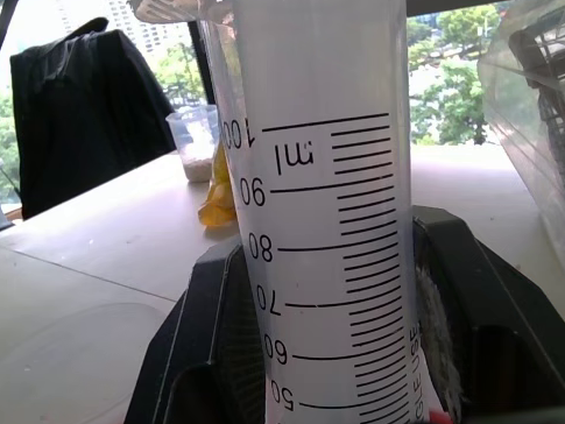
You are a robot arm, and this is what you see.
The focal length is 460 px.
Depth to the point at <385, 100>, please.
74 mm
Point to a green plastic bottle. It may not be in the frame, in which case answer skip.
skip
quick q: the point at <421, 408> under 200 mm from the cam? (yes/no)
yes
